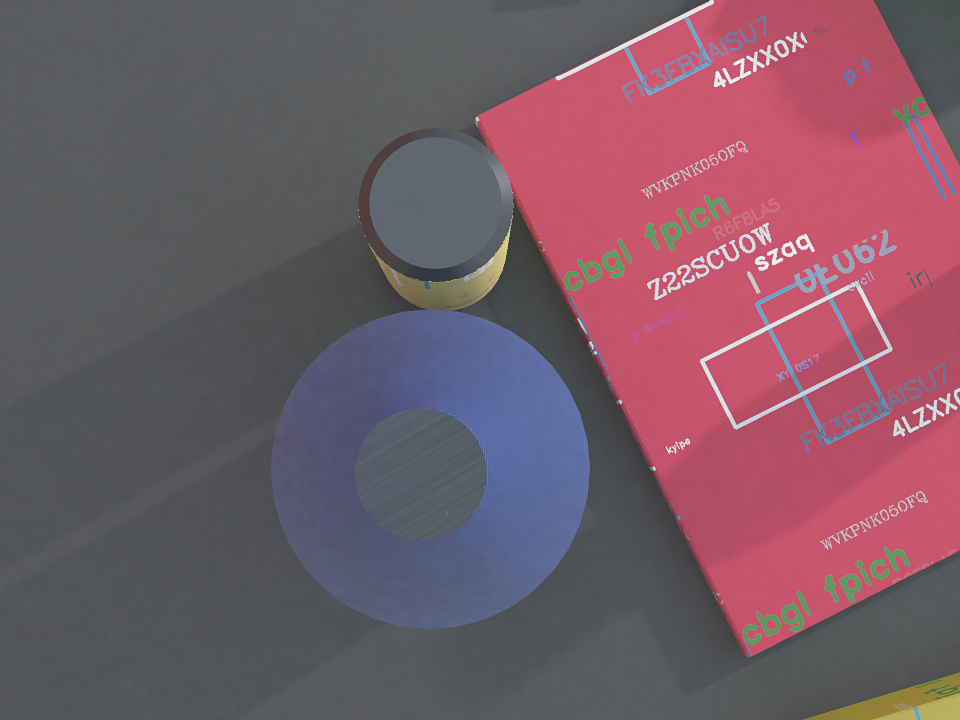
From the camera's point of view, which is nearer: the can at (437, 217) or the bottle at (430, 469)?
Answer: The bottle, it seems.
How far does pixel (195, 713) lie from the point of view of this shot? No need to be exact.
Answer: It's roughly 67 cm from the lens.
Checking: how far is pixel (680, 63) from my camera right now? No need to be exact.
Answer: Close to 67 cm.
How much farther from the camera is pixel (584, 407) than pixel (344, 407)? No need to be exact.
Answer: It's 27 cm farther away.
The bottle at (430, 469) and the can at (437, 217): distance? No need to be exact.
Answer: 20 cm
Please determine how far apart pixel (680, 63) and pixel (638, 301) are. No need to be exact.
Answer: Somewhere around 10 cm.
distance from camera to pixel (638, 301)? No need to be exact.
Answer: Depth: 67 cm.
